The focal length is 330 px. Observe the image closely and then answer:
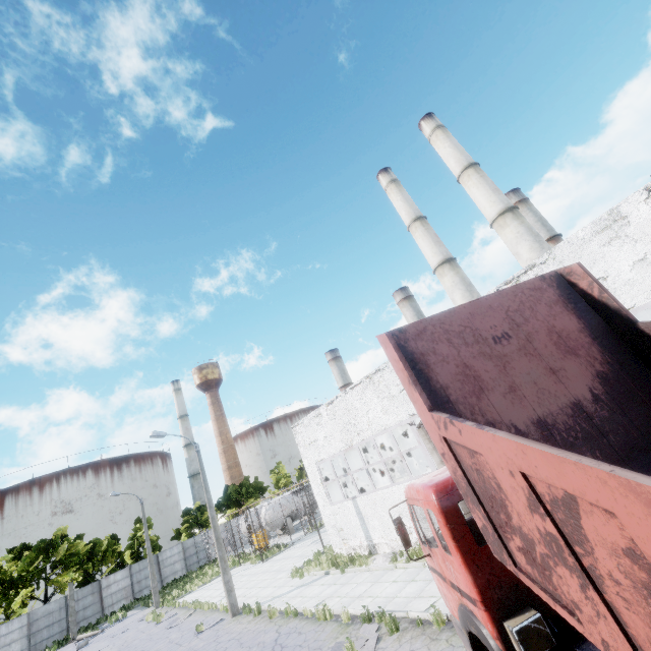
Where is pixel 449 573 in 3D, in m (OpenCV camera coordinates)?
(1.99, 3.99, 5.24)

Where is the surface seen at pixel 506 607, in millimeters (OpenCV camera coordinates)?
(2433, 3804, 4387)

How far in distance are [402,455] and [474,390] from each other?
1273 cm

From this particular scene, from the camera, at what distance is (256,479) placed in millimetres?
56250

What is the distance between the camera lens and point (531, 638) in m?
4.07

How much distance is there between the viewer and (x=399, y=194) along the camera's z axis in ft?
124

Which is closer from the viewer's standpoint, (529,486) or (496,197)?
(529,486)

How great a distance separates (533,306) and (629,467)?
7.03 feet

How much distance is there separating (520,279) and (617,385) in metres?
8.42

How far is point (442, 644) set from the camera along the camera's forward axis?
307 inches

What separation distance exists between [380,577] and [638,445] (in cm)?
1334

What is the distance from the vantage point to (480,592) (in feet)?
14.5

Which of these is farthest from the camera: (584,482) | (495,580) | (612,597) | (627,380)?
(495,580)

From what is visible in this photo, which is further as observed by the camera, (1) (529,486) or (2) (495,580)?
(2) (495,580)

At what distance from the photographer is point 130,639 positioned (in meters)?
21.4

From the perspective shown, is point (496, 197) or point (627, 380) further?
point (496, 197)

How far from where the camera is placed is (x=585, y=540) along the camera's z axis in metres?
2.03

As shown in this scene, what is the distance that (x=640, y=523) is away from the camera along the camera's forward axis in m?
1.59

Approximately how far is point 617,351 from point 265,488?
5763 cm

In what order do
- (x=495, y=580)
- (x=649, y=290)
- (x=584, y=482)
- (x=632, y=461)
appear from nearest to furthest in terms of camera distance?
(x=584, y=482) < (x=632, y=461) < (x=495, y=580) < (x=649, y=290)

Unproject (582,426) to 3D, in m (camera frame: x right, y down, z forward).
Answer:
(3.02, 1.19, 3.83)

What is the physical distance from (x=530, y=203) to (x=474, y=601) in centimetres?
8403

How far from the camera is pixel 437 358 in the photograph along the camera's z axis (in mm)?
4238
